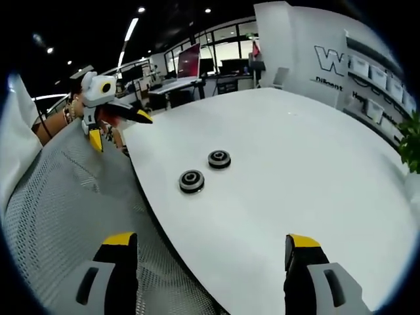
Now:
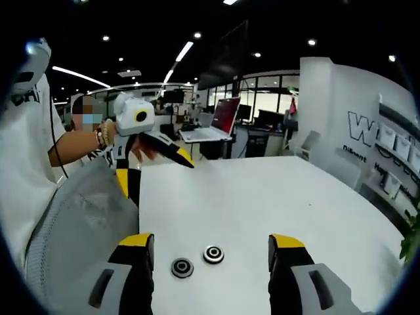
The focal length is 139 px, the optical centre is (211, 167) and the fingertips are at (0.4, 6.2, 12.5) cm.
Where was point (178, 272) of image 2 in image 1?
[187, 185]
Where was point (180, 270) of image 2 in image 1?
[190, 182]
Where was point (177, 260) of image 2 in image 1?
[184, 174]
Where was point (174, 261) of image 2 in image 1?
[181, 176]
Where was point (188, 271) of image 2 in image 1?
[198, 181]
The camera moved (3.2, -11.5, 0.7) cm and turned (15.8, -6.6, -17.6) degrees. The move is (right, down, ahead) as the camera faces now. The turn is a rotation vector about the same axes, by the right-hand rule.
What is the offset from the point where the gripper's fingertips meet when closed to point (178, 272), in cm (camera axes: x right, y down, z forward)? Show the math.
In image 1: (187, 185)
Lens distortion: too large to triangulate
Depth ~ 19.5 cm
Right of the camera ~ -6.1 cm
Down from the camera ~ 19.2 cm
Offset = (right, down, depth) - fingertips = (-6.1, 19.2, 19.5) - (0.4, 6.2, 12.5) = (-6.5, 13.0, 7.0) cm
Between the fingers? no
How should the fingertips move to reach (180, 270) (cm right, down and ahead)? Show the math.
In image 1: (190, 182)
Lens distortion: too large to triangulate
Depth ~ 19.9 cm
Right of the camera ~ -5.7 cm
Down from the camera ~ 18.9 cm
Offset = (right, down, depth) - fingertips = (-5.7, 18.9, 19.9) - (0.4, 6.2, 12.5) = (-6.1, 12.7, 7.4) cm
Between the fingers? no
